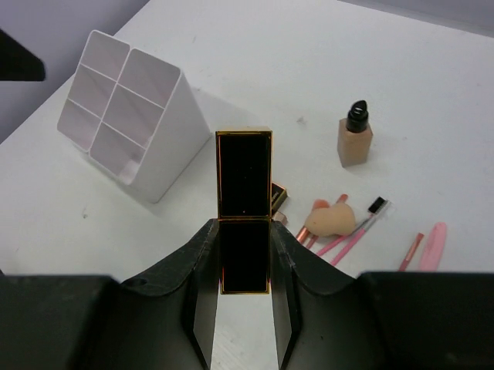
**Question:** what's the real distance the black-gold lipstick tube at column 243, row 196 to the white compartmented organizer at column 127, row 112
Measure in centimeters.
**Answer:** I get 36.1 cm.

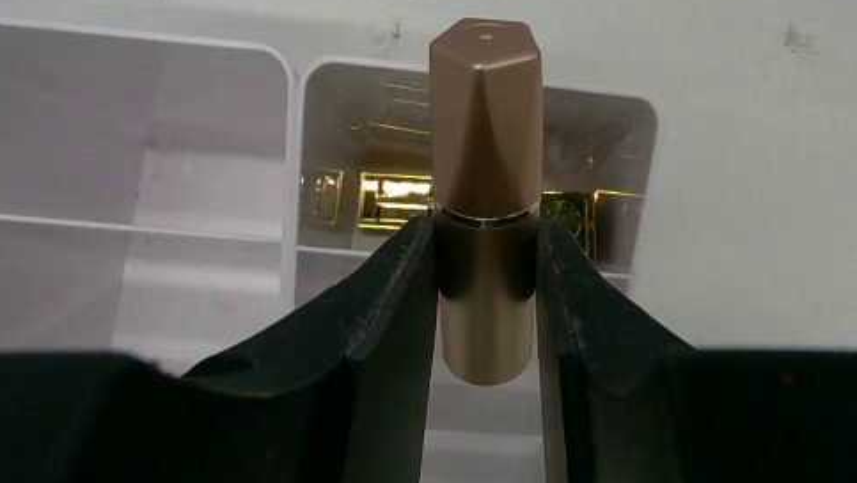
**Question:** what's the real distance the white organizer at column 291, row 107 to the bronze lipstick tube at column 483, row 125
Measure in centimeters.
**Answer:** I get 7.6 cm.

